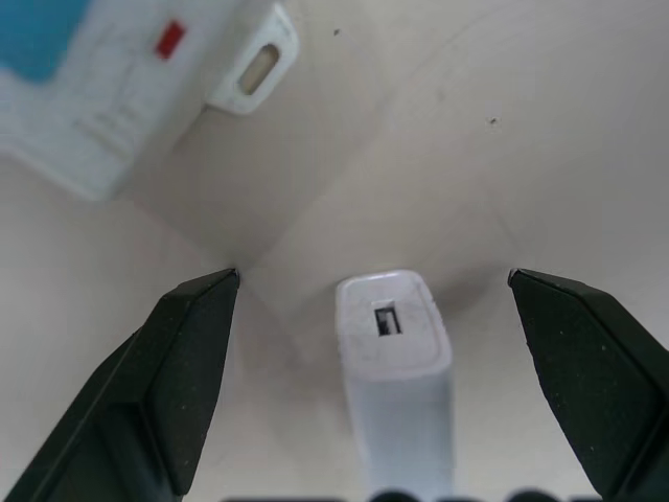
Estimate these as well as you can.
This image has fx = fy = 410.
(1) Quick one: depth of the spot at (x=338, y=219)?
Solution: ~9.7 centimeters.
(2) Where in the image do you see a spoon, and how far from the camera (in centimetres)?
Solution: Spoon not visible.
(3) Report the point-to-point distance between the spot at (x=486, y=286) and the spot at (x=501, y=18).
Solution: ~6.1 centimeters.
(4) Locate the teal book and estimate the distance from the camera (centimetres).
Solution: Not in this picture.
